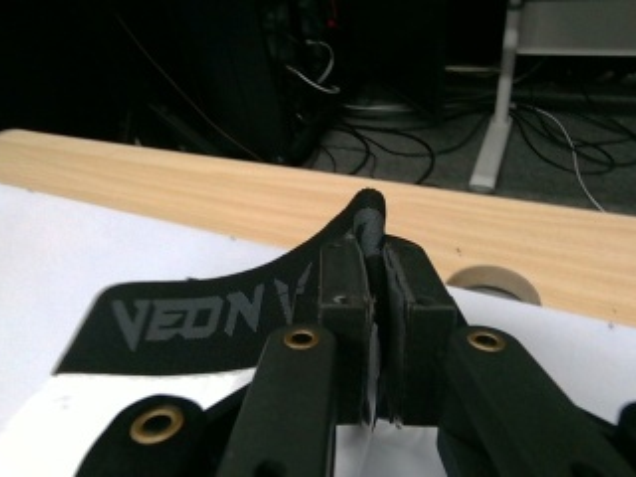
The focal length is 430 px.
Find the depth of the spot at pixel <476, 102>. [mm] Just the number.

1548

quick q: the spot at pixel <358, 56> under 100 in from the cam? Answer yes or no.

Yes

